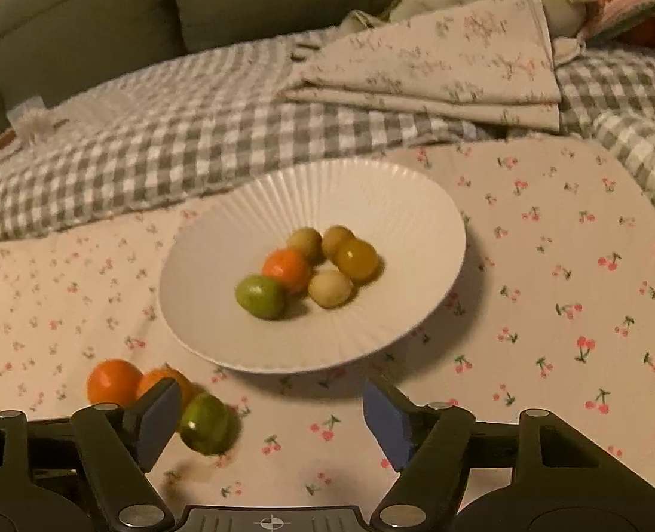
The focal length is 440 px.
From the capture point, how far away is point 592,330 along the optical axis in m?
0.232

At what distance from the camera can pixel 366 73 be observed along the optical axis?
440mm

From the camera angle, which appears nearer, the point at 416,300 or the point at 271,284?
the point at 416,300

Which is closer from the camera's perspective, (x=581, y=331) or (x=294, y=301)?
(x=581, y=331)

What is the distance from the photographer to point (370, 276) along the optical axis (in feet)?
1.013

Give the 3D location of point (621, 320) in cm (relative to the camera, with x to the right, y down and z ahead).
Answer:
(18.0, 3.1, 22.7)

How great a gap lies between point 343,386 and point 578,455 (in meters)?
0.191

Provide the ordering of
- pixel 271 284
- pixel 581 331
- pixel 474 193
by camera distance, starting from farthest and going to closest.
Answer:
pixel 474 193 → pixel 271 284 → pixel 581 331

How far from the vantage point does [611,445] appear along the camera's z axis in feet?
0.596

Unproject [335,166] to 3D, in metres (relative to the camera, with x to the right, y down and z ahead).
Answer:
(0.008, -0.084, 0.371)

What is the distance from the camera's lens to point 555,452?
7.8cm

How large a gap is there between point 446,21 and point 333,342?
1.508 ft

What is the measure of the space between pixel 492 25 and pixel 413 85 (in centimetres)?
16.8

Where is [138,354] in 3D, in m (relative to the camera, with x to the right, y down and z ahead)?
(-0.140, 0.067, 0.307)

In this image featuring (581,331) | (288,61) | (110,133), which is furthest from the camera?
(288,61)

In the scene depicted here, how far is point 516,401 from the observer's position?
0.724 ft

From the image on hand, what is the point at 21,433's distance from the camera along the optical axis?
2.65 inches

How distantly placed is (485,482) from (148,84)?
32.08 inches

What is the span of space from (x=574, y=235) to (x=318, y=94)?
29.2cm

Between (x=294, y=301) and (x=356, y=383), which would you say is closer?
(x=356, y=383)

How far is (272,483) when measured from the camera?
8.50 inches

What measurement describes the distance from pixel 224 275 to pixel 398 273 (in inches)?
5.06

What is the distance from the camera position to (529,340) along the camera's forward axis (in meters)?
0.246
